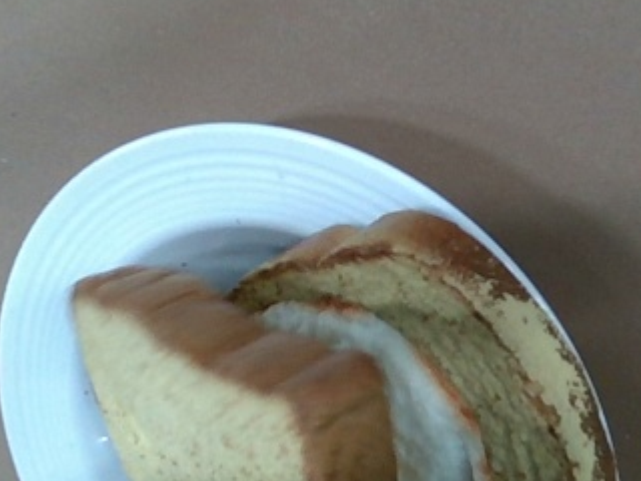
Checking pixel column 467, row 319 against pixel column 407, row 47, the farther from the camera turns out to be pixel column 407, row 47.
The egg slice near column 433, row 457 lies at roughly 0.18 meters from the camera.
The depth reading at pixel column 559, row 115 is 0.20 meters.
